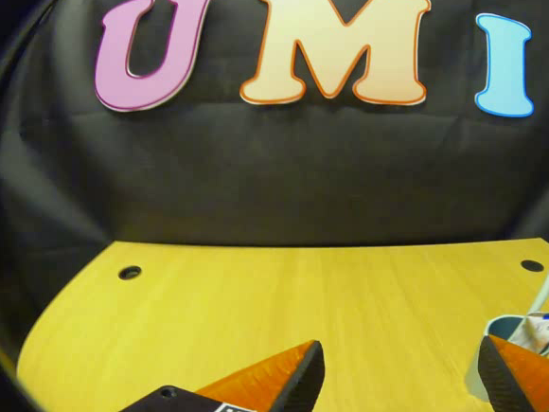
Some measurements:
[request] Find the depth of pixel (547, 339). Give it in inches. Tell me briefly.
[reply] Along the camera's viewing axis, pixel (547, 339) is 5.7 inches out.
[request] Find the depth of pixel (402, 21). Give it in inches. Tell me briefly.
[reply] Along the camera's viewing axis, pixel (402, 21) is 18.5 inches out.
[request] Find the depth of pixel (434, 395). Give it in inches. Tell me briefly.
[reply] Along the camera's viewing axis, pixel (434, 395) is 9.5 inches out.
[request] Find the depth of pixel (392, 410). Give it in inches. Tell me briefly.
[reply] Along the camera's viewing axis, pixel (392, 410) is 9.4 inches out.
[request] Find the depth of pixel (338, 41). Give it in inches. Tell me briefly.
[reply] Along the camera's viewing axis, pixel (338, 41) is 19.7 inches out.
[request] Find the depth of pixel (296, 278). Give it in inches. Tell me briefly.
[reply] Along the camera's viewing axis, pixel (296, 278) is 21.7 inches out.
